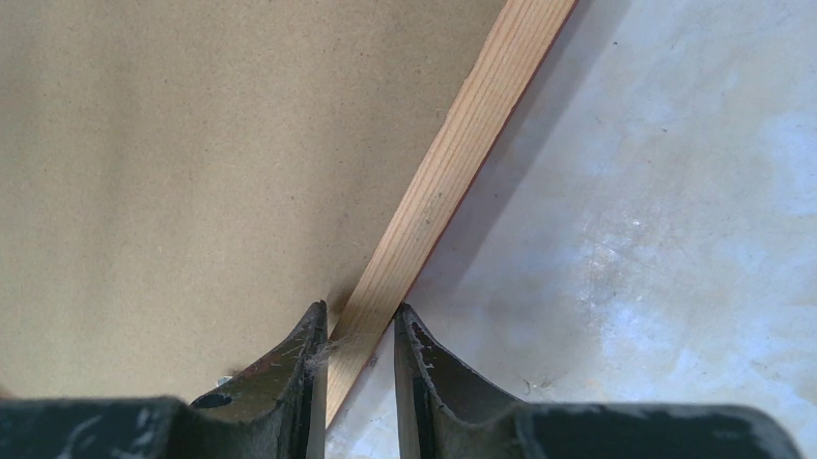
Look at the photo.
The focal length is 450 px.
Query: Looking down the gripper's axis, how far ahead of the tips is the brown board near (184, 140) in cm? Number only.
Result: 5.0
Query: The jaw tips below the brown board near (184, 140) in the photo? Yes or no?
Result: Yes.
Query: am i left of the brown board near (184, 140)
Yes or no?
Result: No.
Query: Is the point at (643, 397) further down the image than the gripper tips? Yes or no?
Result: Yes.
